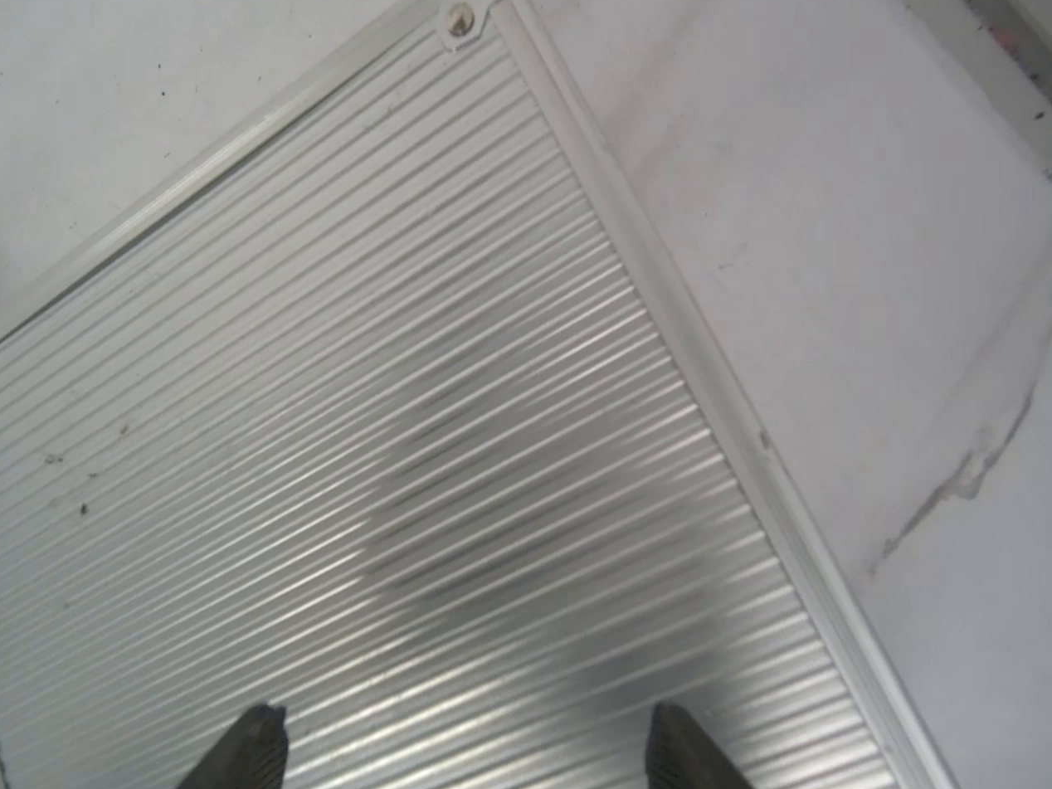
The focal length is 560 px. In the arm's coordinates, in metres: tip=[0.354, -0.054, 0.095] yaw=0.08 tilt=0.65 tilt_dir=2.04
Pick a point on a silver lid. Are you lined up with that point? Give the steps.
Silver lid: pixel (338, 353)
Going straight down, the gripper lands at: (508, 684)
Offset right in the picture ≈ -0.041 m
Offset up in the picture ≈ 0.068 m
Picture right, in the arm's axes = (cos(yaw), sin(yaw)) = (cos(0.08), sin(0.08)) = (0.997, 0.080)
Picture up, in the arm's axes = (-sin(yaw), cos(yaw)) = (-0.080, 0.997)
Move = offset right * picture right + offset up * picture up = -0.041 * (0.997, 0.080) + 0.068 * (-0.080, 0.997) = (-0.046, 0.065) m
Target = tip + move = (0.354, -0.054) + (-0.046, 0.065) = (0.308, 0.011) m
Distance to move = sqrt((-0.046)^2 + 0.065^2) = 0.080 m
Lined up (within 0.02 m)? 0.080 >= 0.02, so no
